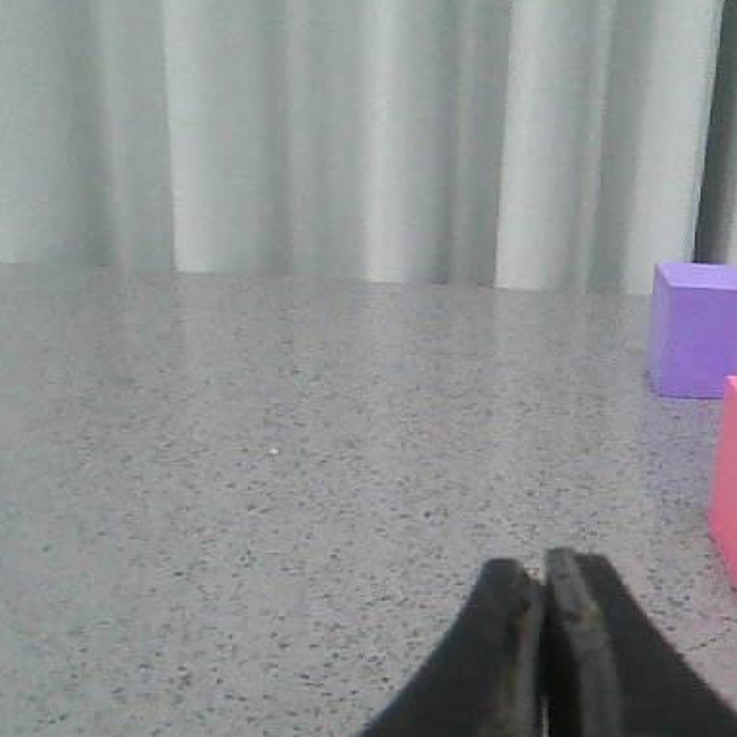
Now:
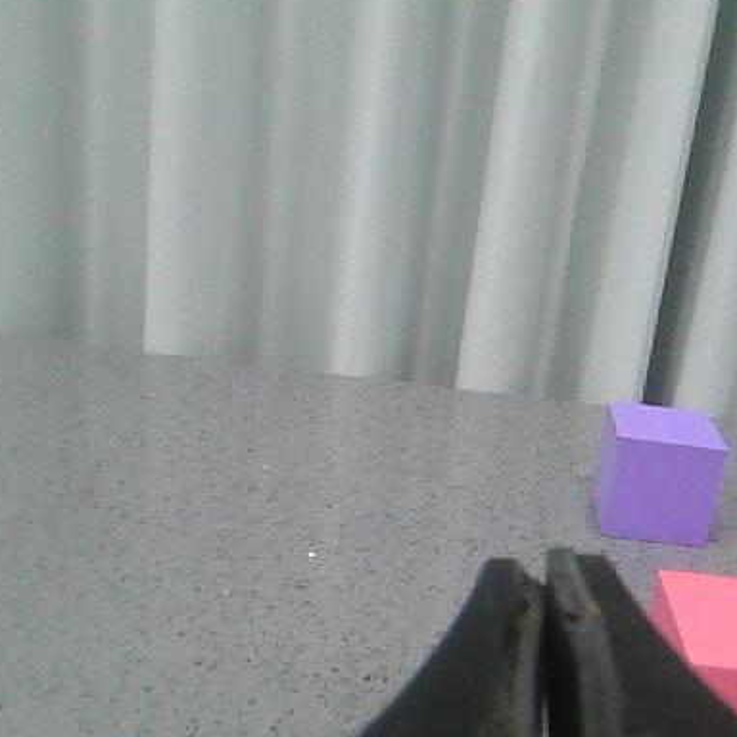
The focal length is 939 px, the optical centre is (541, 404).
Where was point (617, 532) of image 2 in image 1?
[675, 391]
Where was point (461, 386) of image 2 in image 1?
[501, 286]
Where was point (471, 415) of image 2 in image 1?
[513, 308]
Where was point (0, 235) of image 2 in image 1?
[24, 162]
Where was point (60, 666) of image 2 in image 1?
[107, 515]
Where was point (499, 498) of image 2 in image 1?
[550, 370]
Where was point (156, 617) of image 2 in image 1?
[204, 473]
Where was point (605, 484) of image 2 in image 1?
[659, 343]
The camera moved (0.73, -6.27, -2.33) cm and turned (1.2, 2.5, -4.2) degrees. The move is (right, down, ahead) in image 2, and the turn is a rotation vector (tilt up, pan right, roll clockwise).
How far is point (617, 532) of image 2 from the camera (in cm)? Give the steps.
Same point in image 1: (675, 391)
Lens distortion: small
With the camera's turn undone = (675, 391) rotated by (-1.2, -2.5, 4.2) degrees = (633, 419)
Parallax in y = 419 − 532 = -113 px
Pixels from centre = 419 − 404 = 15 px
Depth = (focal length × move down − pixels from centre × move ahead) / parallax = (939 × (-6.27) − 15 × (-2.33)) / (-113) = (-5887.53 − (-34.95)) / (-113) = -5852.58 / (-113) = 51.8 cm
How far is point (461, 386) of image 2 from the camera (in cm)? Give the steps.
Same point in image 1: (501, 286)
Lens distortion: small
With the camera's turn undone = (501, 286) rotated by (-1.2, -2.5, 4.2) degrees = (468, 302)
Parallax in y = 302 − 386 = -84 px
Pixels from centre = 302 − 404 = -102 px
Depth = (focal length × move down − pixels from centre × move ahead) / parallax = (939 × (-6.27) − (-102) × (-2.33)) / (-84) = (-5887.53 − 237.66) / (-84) = -6125.19 / (-84) = 72.9 cm
